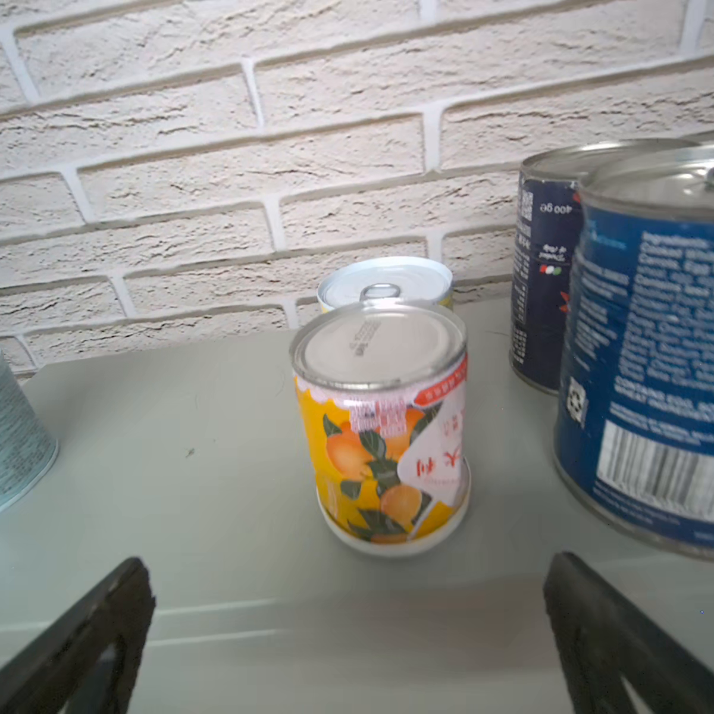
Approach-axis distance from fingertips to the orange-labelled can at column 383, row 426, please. 1.7 inches
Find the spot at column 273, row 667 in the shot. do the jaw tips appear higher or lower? higher
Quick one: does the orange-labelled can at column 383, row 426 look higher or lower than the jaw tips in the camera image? higher
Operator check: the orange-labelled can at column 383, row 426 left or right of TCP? right
